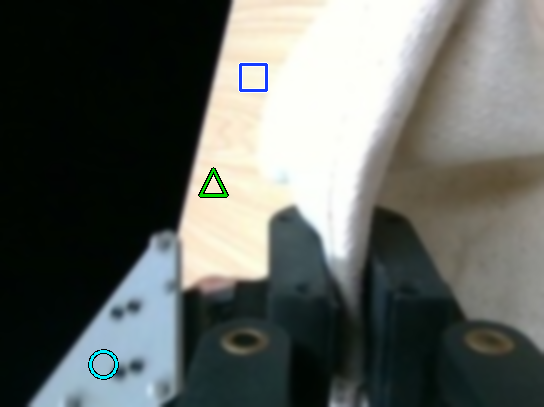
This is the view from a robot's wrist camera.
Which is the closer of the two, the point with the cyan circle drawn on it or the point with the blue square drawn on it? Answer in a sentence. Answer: The point with the cyan circle drawn on it is nearer.
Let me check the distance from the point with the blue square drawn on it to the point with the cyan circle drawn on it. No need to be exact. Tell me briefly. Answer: approx 0.38 m
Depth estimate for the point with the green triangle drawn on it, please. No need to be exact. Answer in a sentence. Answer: I'd estimate 0.56 m.
